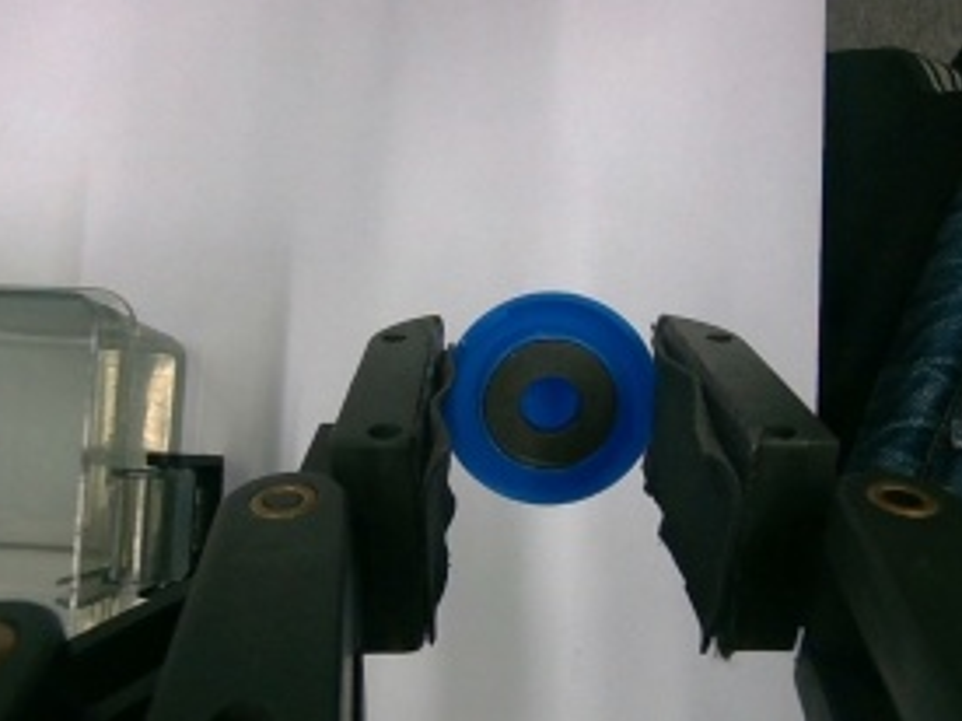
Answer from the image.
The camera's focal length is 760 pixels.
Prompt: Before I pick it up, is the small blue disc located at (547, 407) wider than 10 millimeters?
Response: yes

